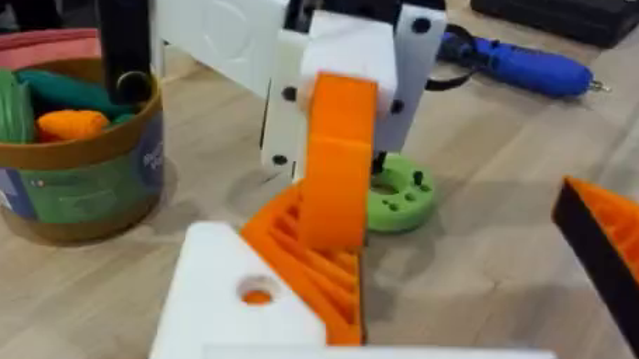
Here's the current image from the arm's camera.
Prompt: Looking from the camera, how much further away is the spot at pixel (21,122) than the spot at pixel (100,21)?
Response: 3.7 inches

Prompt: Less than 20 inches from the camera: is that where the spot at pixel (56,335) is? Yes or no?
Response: Yes

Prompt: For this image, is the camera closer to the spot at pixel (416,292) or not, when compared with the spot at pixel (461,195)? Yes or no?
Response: Yes

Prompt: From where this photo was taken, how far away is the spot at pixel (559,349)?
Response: 13.2 inches

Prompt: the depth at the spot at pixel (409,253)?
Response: 15.7 inches

